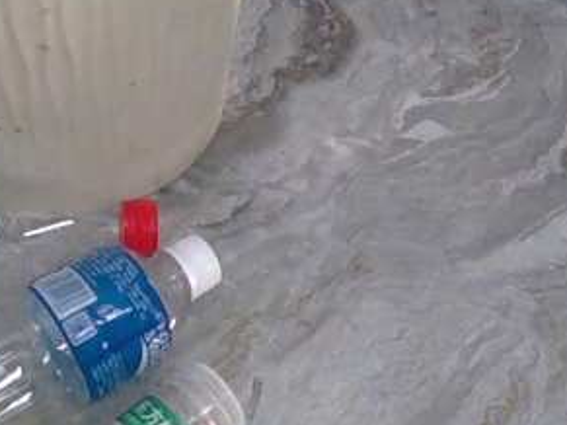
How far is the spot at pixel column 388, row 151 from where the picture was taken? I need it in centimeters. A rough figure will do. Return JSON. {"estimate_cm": 52}
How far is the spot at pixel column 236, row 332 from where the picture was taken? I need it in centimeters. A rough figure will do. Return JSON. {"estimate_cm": 42}
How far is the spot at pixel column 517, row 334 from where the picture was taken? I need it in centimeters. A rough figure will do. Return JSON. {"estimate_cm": 44}
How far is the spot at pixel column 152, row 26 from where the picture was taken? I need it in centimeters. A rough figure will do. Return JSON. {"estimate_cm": 36}
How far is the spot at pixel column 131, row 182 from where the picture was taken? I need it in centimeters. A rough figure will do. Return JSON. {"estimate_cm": 45}
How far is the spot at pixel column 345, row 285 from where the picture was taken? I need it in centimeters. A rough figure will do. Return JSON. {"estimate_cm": 45}
